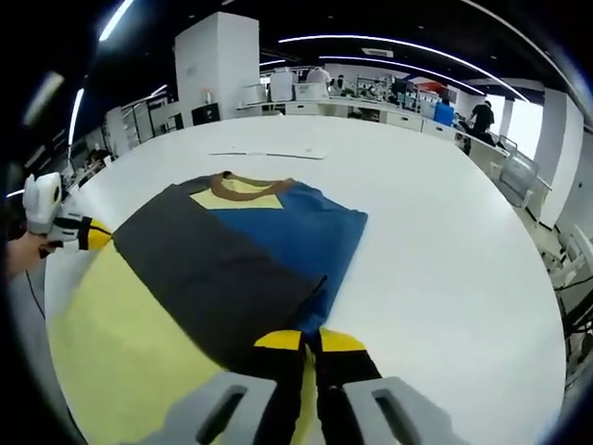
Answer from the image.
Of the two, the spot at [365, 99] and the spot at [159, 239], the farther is the spot at [365, 99].
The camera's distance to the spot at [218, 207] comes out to 23 cm.
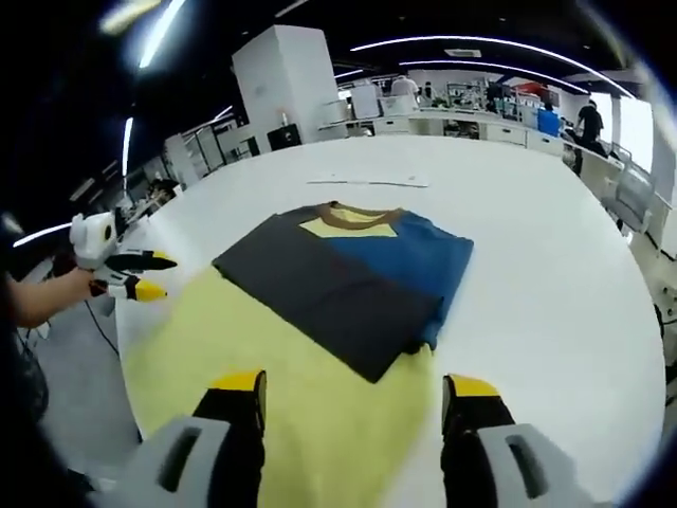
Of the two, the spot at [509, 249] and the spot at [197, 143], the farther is the spot at [197, 143].
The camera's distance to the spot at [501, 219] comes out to 27 cm.
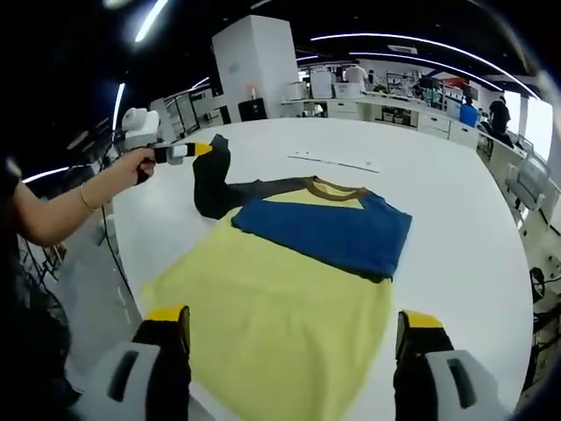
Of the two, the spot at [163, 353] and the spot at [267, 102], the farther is the spot at [267, 102].
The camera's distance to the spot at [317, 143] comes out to 63 cm.
